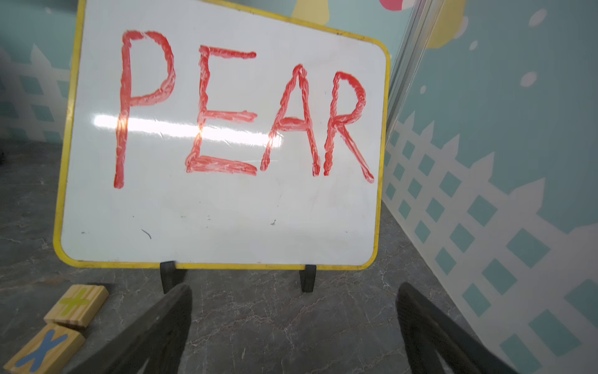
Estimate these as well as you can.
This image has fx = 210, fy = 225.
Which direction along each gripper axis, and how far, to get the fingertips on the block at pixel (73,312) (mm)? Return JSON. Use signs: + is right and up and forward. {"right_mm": -199, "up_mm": -94, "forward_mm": 55}
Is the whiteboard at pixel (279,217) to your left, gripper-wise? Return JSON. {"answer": true}
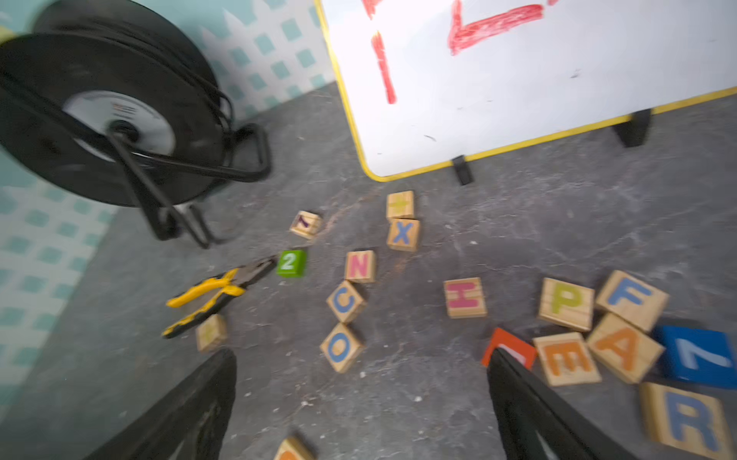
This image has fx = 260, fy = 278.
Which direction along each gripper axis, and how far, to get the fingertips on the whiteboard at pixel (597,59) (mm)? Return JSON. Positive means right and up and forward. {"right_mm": 206, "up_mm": 107, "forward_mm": 202}
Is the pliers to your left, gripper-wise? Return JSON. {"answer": true}
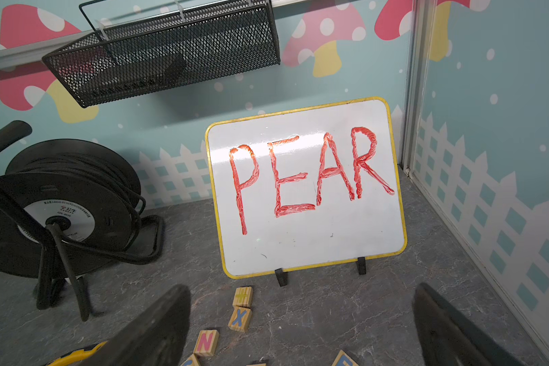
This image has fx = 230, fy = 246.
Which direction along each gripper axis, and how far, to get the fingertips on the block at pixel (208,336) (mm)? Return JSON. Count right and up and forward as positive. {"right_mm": -155, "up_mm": -304, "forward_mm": 159}
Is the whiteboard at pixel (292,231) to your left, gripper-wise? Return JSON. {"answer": true}
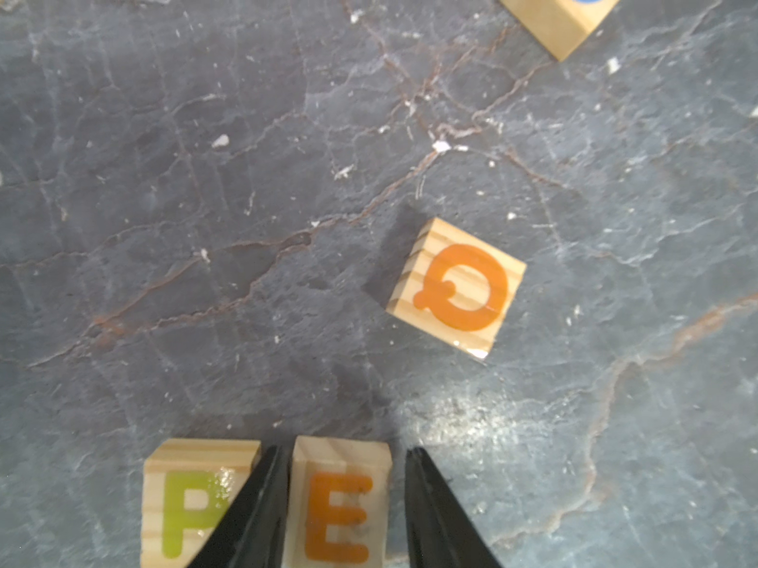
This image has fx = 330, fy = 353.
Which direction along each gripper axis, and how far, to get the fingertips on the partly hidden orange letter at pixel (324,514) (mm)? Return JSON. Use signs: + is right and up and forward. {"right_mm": -5, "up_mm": -9, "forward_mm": -8}
